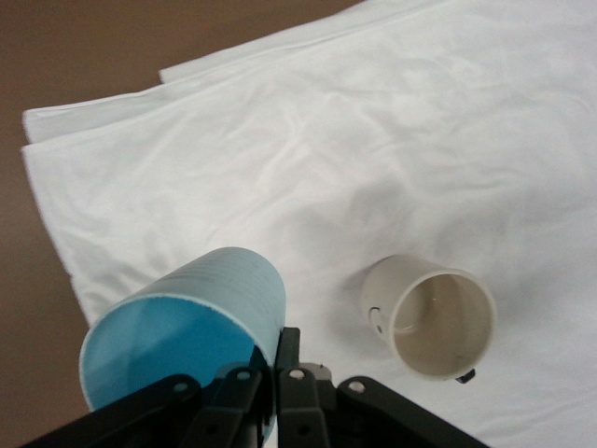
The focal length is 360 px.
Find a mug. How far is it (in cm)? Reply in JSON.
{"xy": [434, 314], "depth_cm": 36.6}
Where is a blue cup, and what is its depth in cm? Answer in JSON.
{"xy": [187, 328], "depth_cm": 20.0}
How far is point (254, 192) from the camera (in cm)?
33.7
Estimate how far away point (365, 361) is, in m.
0.375
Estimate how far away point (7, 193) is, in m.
0.316
